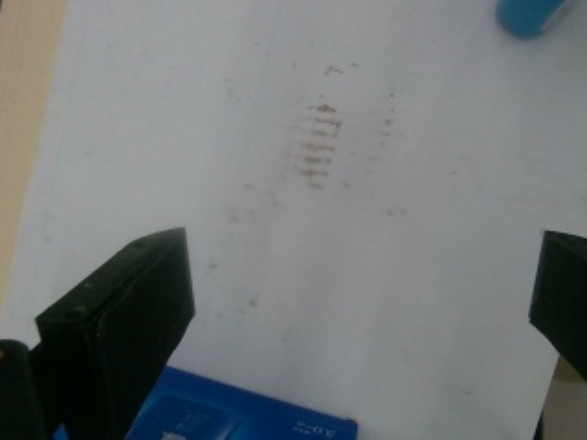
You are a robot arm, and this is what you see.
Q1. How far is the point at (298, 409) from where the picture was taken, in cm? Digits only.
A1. 34.4

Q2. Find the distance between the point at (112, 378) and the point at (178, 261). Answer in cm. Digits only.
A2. 2.9

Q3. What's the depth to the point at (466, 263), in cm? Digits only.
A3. 32.0

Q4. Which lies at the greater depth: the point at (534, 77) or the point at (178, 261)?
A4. point at (534, 77)

